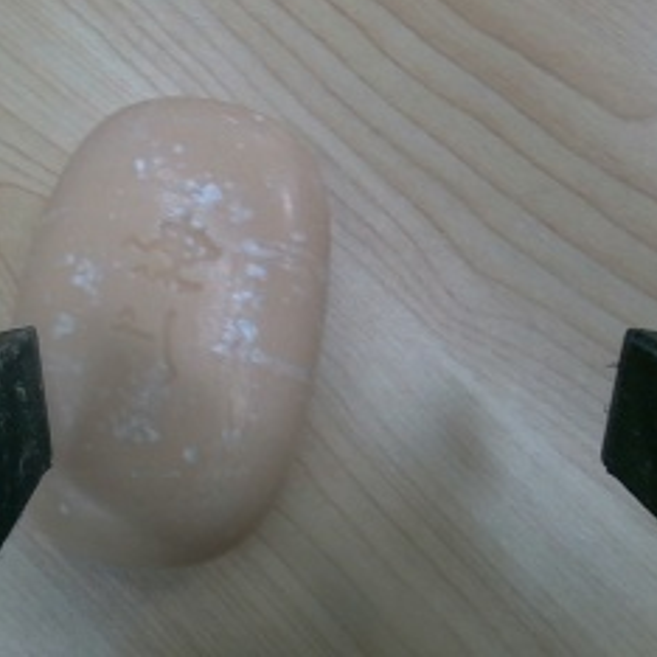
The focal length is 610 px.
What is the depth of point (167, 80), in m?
0.147
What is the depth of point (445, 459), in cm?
12.7
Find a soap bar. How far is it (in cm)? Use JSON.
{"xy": [172, 293], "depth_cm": 11.4}
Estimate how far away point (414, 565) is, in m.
0.122
